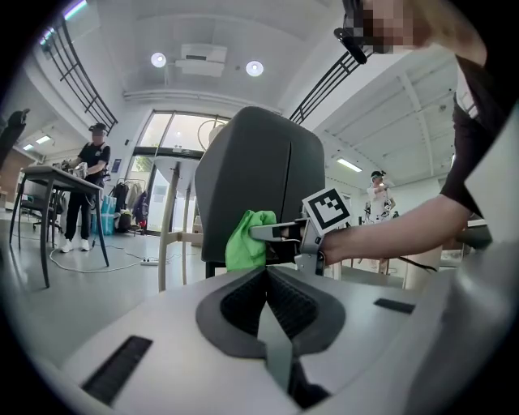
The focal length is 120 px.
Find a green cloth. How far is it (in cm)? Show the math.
Position in the image: (244, 251)
Edge pixels: (231, 236), (265, 245)
Span in the image = √((265 - 231)² + (245 - 236)²) = 35 px
Actual span ≈ 7.4 cm
Depth = focal length · actual span / span in the image = 120 · 7.4 / 35 = 25.4 cm
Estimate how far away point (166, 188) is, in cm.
307.9
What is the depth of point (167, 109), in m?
3.181
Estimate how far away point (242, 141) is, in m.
0.262
